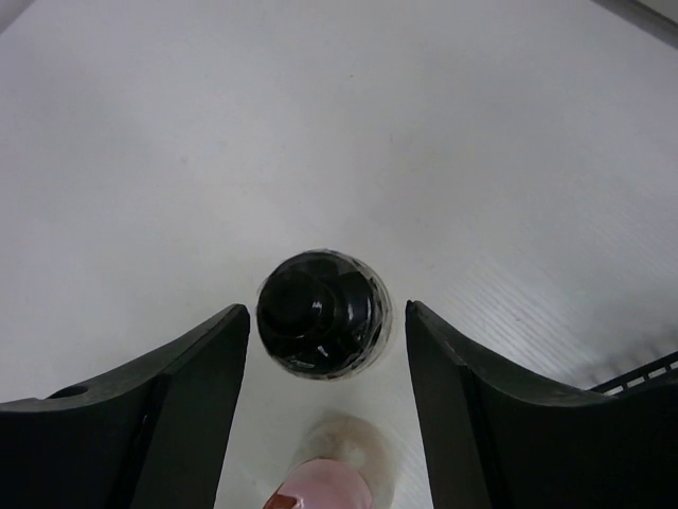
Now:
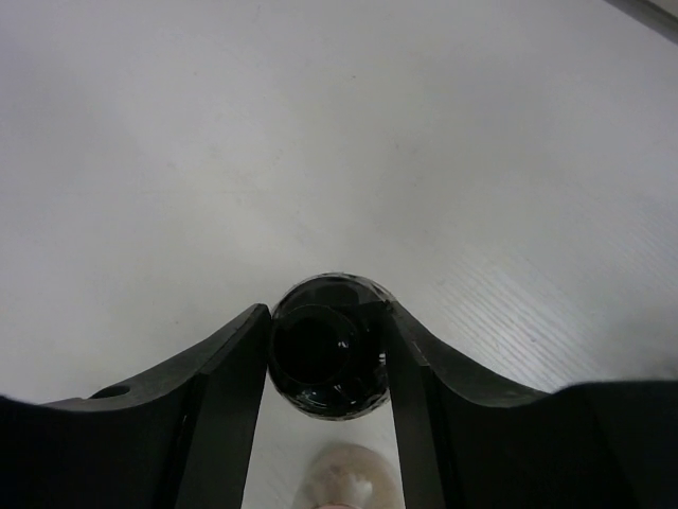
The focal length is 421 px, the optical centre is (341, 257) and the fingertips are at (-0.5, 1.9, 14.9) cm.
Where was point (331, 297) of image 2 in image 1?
[314, 270]
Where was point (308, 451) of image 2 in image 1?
[306, 420]
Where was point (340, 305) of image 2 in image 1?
[322, 276]
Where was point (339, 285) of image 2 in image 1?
[322, 259]
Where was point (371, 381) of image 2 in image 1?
[349, 342]
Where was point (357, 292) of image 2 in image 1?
[337, 264]
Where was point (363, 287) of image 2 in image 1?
[343, 261]
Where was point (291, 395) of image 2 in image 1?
[280, 355]
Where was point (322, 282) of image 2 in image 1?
[307, 257]
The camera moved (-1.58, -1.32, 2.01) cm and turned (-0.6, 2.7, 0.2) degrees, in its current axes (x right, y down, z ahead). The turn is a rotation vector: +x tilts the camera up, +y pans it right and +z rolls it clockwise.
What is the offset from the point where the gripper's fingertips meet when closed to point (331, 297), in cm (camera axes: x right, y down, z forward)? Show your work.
Match in image 1: (314, 270)
Lens distortion: small
With the camera's turn undone = (314, 270) rotated by (0.6, -2.7, -0.2) degrees = (294, 266)
Shift in x = 294 - 331 = -37 px
Pixels from centre = 294 - 341 = -47 px
Depth = (focal length × move right - pixels from centre × move ahead) / shift = (421 × (-1.58) - (-47) × 2.01) / (-37) = (-665.18 - (-94.47)) / (-37) = -570.71 / (-37) = 15.4 cm
Right of the camera = (x - centre x) × depth / focal length = (331 - 341) × 15.4 / 421 = -0.4 cm
Down from the camera = (y - centre y) × depth / focal length = (297 - 257) × 15.4 / 421 = 1.5 cm
Offset = (right, down, depth) - fingertips = (-0.4, 1.5, 15.4) - (-0.5, 1.9, 14.9) = (0.1, -0.4, 0.5) cm
Would closing now pinch that exact spot? maybe
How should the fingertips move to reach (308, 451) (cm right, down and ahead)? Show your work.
Match in image 1: (306, 420)
Lens distortion: small
With the camera's turn undone = (306, 420) rotated by (0.6, -2.7, -0.2) degrees = (287, 416)
Shift in y = 416 - 451 = -35 px
Pixels from centre = 416 - 257 = 159 px
Depth = (focal length × move down - pixels from centre × move ahead) / shift = (421 × (-1.32) - 159 × 2.01) / (-35) = (-555.72 - 319.59) / (-35) = -875.31 / (-35) = 25.0 cm
Right of the camera = (x - centre x) × depth / focal length = (308 - 341) × 25.0 / 421 = -2.0 cm
Down from the camera = (y - centre y) × depth / focal length = (451 - 257) × 25.0 / 421 = 11.5 cm
Offset = (right, down, depth) - fingertips = (-2.0, 11.5, 25.0) - (-0.5, 1.9, 14.9) = (-1.5, 9.6, 10.1) cm
Would closing now pinch that exact spot? no
